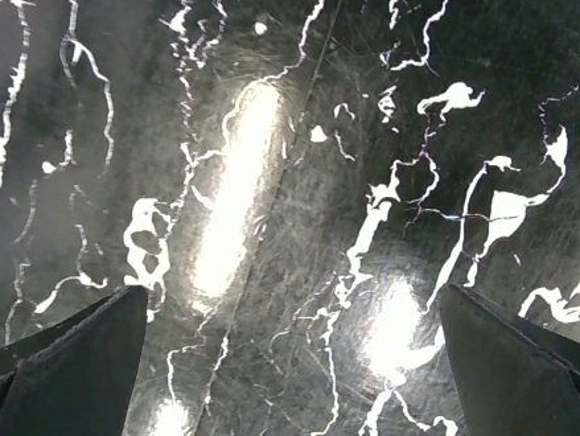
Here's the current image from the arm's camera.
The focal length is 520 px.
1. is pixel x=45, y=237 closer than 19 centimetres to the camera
no
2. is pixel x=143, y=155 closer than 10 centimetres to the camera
no
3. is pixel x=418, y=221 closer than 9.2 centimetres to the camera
no
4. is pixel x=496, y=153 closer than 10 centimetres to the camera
no
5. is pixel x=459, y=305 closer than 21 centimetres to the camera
yes
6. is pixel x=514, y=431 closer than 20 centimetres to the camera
yes
